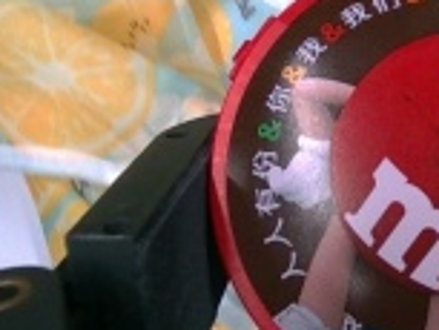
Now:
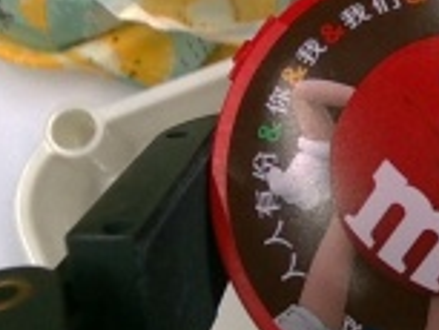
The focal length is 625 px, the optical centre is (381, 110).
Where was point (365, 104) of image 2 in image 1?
moved
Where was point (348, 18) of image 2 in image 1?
moved
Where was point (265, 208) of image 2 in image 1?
moved
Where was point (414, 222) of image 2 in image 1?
moved
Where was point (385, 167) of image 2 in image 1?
moved
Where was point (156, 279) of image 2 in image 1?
on the gripper
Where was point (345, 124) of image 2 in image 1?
moved
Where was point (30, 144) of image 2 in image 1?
out of view
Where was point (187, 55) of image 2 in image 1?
out of view
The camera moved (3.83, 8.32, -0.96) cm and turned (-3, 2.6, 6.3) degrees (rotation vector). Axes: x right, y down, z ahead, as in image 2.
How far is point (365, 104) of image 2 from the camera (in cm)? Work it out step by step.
In image 1: it moved, so can't triangulate
Depth by eye ≈ 8.4 cm
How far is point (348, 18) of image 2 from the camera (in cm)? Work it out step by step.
In image 1: it moved, so can't triangulate
Depth by eye ≈ 8.5 cm
